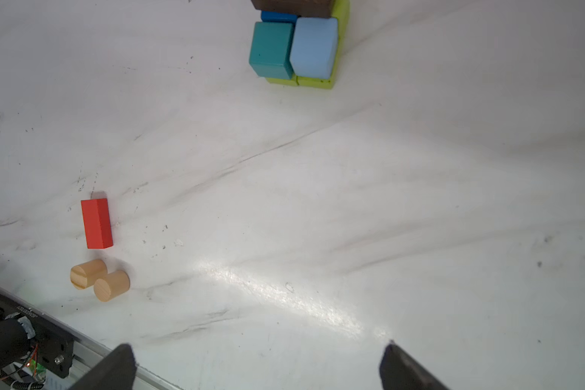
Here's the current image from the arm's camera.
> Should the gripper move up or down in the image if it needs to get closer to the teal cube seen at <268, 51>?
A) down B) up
B
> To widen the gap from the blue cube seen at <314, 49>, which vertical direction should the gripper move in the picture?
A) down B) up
A
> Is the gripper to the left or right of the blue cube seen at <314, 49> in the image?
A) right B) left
B
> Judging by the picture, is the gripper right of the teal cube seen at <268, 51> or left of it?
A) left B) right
A
